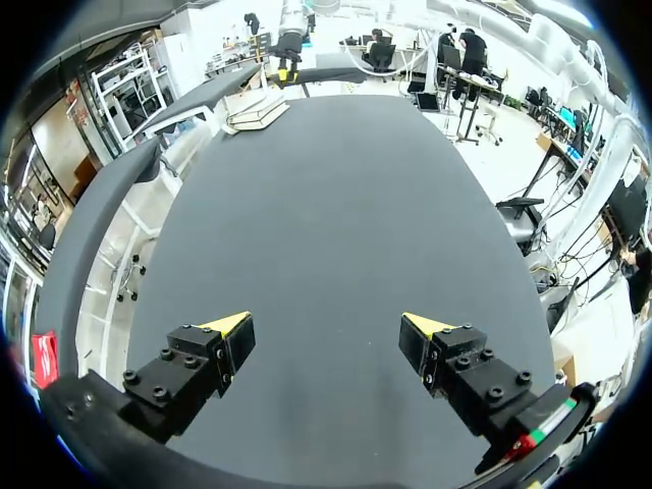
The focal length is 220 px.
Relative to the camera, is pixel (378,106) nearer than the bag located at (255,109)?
No
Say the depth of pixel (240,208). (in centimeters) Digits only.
37.4
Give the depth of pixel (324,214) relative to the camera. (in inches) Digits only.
13.7
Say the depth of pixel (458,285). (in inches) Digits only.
10.2
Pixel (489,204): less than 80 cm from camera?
Yes
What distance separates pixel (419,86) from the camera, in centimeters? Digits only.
174.6
